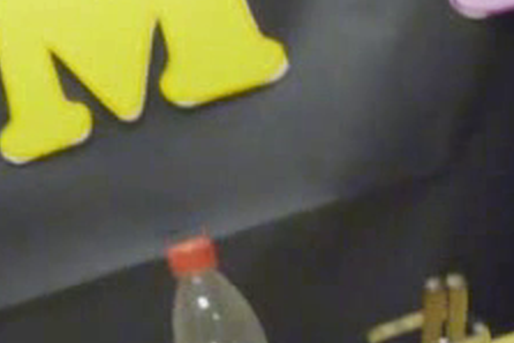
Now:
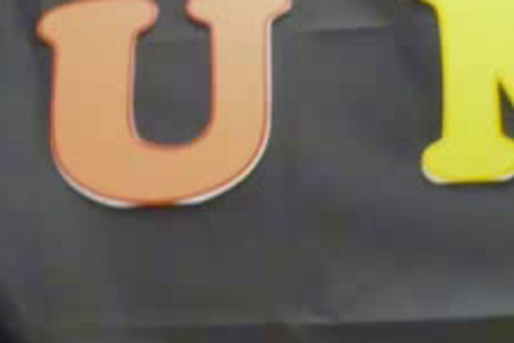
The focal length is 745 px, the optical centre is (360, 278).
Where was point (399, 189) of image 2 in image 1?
out of view
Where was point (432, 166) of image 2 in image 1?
[9, 149]
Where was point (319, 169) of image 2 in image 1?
out of view
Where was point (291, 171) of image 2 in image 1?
out of view
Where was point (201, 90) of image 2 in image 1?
out of view
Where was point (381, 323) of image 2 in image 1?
[2, 310]
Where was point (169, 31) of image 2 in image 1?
out of view
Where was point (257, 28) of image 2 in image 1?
out of view
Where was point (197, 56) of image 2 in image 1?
out of view
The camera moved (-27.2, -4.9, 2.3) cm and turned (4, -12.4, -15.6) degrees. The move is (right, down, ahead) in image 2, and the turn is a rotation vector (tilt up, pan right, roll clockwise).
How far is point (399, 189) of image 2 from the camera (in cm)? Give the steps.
Same point in image 1: out of view, so can't triangulate
Depth ≈ 85.6 cm
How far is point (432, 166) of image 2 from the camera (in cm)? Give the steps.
Same point in image 1: (9, 149)
Lens distortion: too large to triangulate
Depth ≈ 85.6 cm
